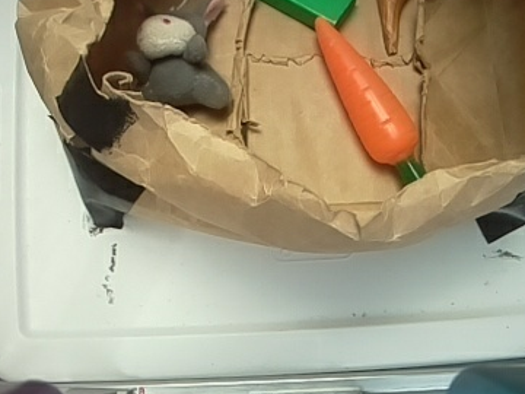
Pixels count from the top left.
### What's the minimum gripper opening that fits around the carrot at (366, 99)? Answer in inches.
~1.0 inches

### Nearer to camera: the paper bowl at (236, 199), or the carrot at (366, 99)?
the paper bowl

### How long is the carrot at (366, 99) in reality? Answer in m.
~0.098 metres

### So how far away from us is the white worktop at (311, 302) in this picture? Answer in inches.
~11.1 inches

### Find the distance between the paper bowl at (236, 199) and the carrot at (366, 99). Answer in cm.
~13.5 centimetres

